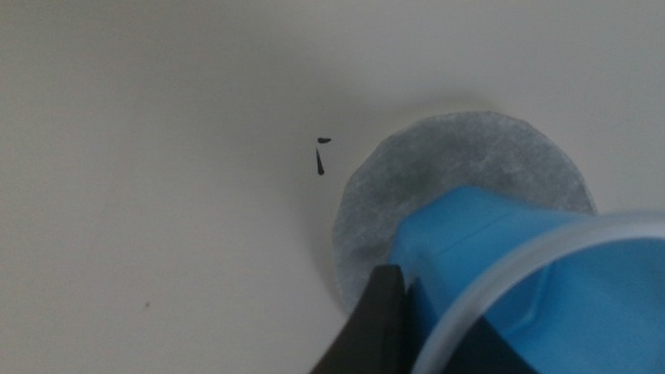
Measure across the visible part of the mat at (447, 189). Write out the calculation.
Real size ≈ 8.2 cm
Edge pixels: (332, 237), (556, 146)
Size in the image = sqrt((556 - 332)^2 + (237 - 146)^2) = 242 px
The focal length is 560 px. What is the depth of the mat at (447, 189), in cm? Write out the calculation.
Depth = focal length * real size / size in the image = 560 * 8.2 / 242 = 19.0 cm
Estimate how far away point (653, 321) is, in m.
0.15
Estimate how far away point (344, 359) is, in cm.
8.2
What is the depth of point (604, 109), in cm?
19.9
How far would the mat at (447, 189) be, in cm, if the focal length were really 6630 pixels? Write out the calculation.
Depth = focal length * real size / size in the image = 6630 * 8.2 / 242 = 224.7 cm
